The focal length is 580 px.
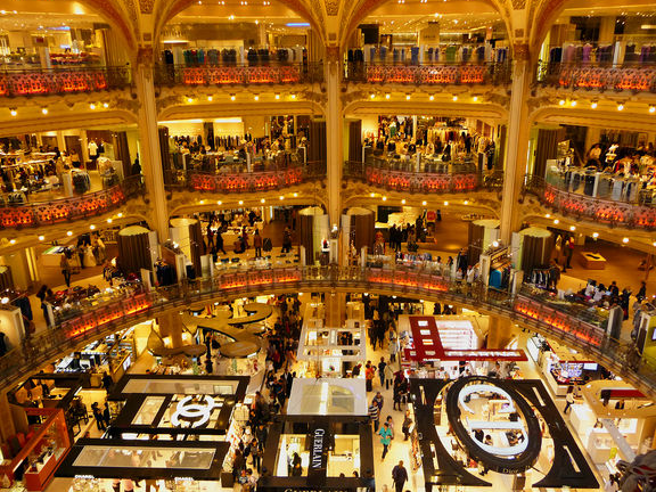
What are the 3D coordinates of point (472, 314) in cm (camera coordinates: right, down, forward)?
(643, 307, 2572)

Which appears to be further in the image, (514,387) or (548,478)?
(514,387)

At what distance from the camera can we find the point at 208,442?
55.6 ft

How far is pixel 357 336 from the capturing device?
2268cm

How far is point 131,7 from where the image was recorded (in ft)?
66.8

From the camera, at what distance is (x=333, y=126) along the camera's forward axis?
929 inches

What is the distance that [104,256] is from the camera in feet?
91.7

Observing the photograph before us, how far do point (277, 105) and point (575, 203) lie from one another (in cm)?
1224

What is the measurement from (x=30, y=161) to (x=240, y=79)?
1059 centimetres

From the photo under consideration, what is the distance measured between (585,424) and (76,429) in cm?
1731

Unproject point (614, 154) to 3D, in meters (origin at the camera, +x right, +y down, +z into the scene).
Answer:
(12.25, -3.92, 24.62)

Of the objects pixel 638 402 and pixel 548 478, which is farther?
pixel 638 402

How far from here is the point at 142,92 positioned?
70.5 feet

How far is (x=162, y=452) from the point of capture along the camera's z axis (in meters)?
16.9

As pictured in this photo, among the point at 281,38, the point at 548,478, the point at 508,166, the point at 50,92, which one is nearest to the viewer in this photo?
the point at 548,478

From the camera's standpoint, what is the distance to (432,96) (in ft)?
74.5

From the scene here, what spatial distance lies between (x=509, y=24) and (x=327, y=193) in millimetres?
9536

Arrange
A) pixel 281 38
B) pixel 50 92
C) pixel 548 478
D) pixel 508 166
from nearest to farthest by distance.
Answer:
pixel 548 478 → pixel 50 92 → pixel 508 166 → pixel 281 38

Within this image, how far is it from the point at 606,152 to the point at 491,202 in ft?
25.4

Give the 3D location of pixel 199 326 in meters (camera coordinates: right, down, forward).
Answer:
(-5.26, 3.30, 23.76)

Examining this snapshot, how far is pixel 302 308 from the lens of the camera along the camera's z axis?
2722 cm

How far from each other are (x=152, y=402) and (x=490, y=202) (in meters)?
14.7

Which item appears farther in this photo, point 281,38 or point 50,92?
point 281,38
